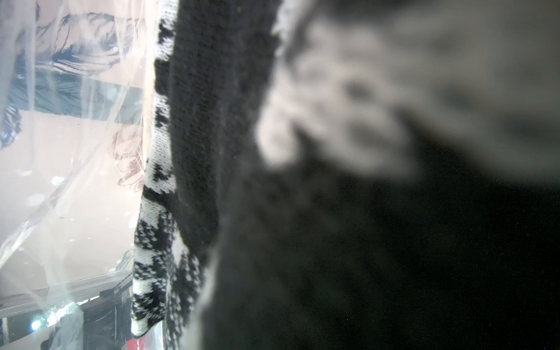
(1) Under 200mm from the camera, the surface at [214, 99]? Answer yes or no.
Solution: Yes
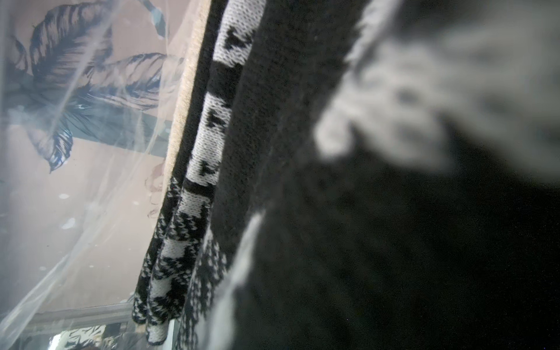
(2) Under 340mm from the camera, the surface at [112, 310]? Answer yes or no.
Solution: No
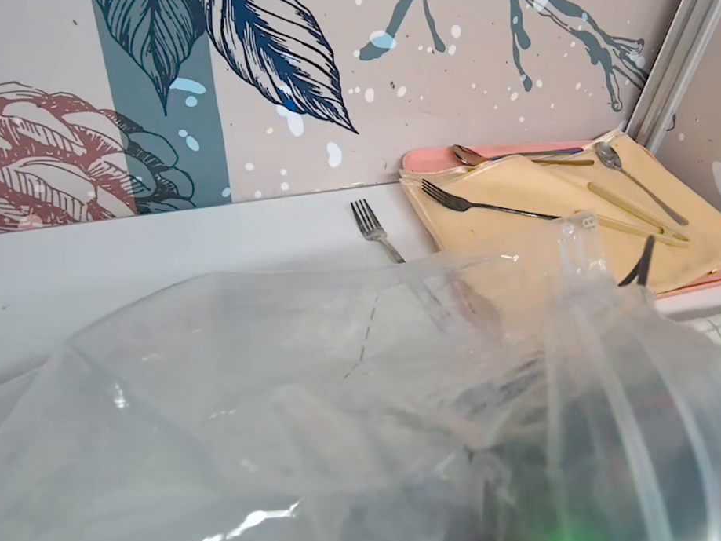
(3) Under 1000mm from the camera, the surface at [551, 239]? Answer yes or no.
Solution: Yes
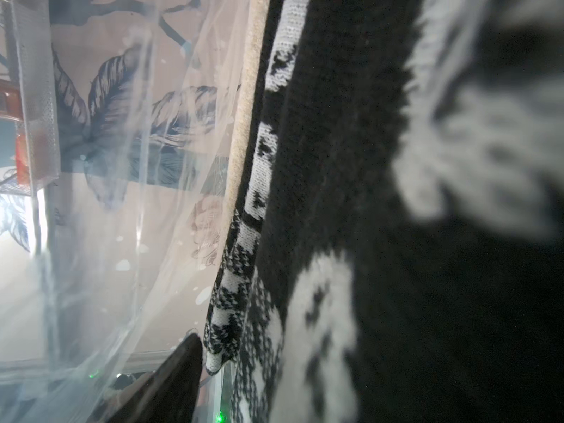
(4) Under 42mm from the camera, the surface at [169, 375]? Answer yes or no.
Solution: No
